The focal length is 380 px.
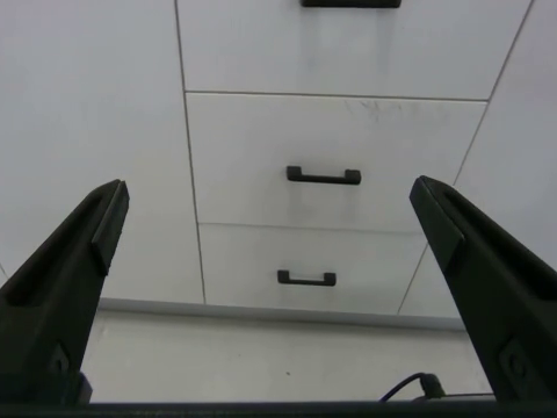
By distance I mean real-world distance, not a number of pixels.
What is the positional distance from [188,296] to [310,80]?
43.9 cm

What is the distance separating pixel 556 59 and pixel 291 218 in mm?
370

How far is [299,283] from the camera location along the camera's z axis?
662 mm

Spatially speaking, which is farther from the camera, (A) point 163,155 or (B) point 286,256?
(B) point 286,256

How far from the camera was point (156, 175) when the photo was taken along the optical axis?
543 mm

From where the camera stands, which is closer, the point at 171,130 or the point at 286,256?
the point at 171,130

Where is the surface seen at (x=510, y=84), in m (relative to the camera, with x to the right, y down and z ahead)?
(0.272, -0.147, 0.482)

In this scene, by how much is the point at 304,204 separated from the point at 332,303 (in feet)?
0.767

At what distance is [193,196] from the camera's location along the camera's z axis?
0.566m

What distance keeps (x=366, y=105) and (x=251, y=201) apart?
0.207 meters

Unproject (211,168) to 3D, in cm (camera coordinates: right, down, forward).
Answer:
(-9.5, -5.6, 54.0)

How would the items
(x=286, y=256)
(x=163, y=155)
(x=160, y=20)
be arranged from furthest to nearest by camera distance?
(x=286, y=256)
(x=163, y=155)
(x=160, y=20)

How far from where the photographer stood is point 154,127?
1.640 ft

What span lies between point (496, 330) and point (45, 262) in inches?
4.20

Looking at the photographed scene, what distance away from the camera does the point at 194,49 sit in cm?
44.4

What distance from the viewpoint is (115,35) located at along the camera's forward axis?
1.418 ft

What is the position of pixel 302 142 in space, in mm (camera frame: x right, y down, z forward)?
(31, -88, 520)

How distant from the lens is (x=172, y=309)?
766 millimetres

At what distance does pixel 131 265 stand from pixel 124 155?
8.53 inches

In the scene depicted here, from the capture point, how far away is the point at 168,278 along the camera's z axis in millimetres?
668

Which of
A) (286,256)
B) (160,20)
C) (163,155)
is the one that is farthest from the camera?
(286,256)

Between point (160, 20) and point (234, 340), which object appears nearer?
point (160, 20)

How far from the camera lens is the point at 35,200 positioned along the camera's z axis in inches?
22.10
